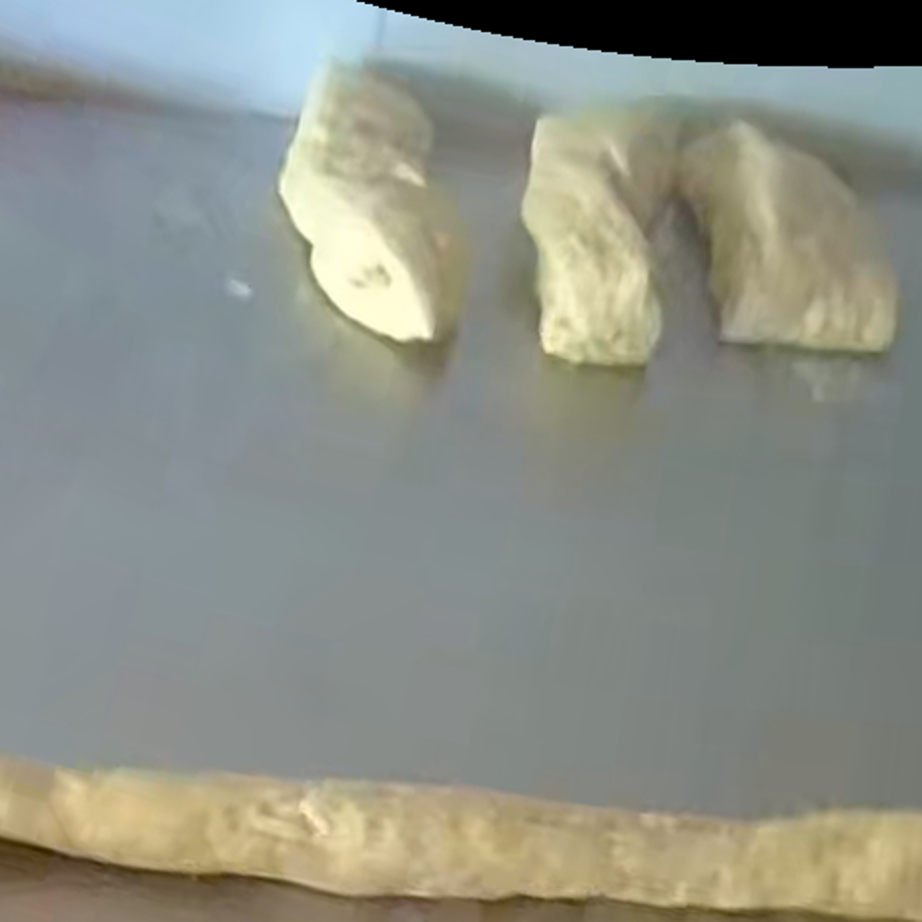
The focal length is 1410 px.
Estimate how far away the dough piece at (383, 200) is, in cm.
74.5
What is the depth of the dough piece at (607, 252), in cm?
73.3
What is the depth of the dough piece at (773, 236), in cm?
75.6
